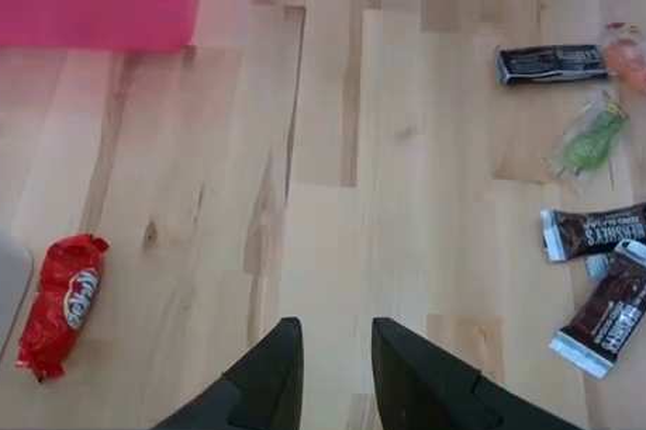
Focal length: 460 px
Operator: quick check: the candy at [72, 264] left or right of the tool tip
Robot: Left
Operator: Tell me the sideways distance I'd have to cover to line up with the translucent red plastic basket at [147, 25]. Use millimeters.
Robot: 113 mm left
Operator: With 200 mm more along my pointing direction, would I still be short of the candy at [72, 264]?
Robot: Nope
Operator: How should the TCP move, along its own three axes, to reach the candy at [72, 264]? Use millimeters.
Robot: 140 mm left, then 38 mm down, then 147 mm forward
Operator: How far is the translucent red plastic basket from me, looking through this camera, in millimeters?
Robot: 309 mm
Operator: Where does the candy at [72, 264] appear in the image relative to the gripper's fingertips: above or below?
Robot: Above
